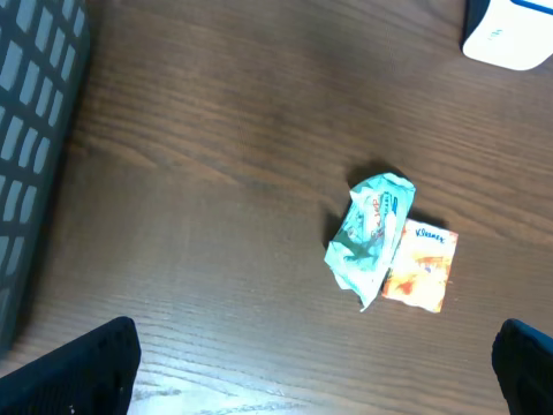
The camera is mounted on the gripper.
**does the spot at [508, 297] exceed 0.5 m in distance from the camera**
no

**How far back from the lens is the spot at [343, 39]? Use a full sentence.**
Relative to the camera, the spot at [343, 39] sits at a depth of 0.377 m.

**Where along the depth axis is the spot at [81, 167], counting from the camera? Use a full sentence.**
In camera coordinates, the spot at [81, 167] has a depth of 0.342 m.

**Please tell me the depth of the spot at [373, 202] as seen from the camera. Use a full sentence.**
The spot at [373, 202] has a depth from the camera of 0.320 m.

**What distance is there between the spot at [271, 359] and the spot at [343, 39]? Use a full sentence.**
The distance of the spot at [271, 359] from the spot at [343, 39] is about 0.318 m.

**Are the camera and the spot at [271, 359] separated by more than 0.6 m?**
no

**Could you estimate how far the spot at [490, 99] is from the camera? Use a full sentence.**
The estimated depth of the spot at [490, 99] from the camera is 0.382 m.

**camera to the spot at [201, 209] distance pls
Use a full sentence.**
The camera is separated from the spot at [201, 209] by 0.345 m.

